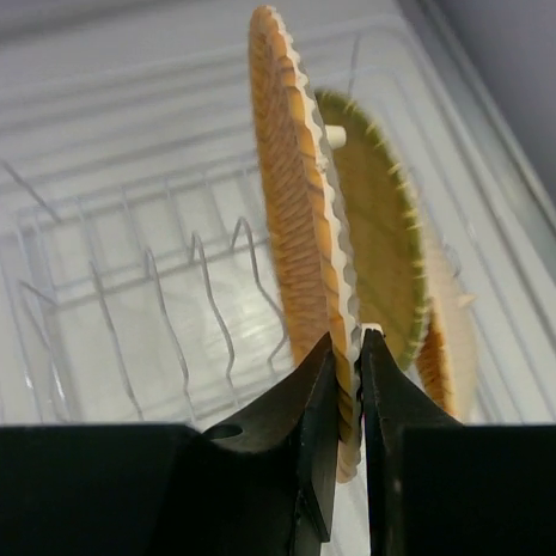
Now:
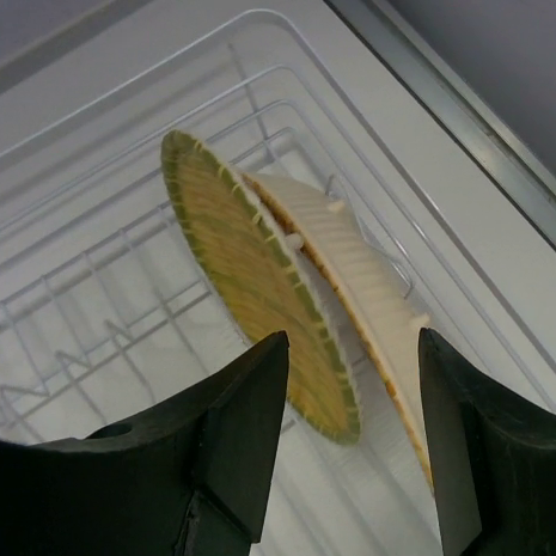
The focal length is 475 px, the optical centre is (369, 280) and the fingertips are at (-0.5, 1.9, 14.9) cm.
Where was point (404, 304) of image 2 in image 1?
[454, 284]
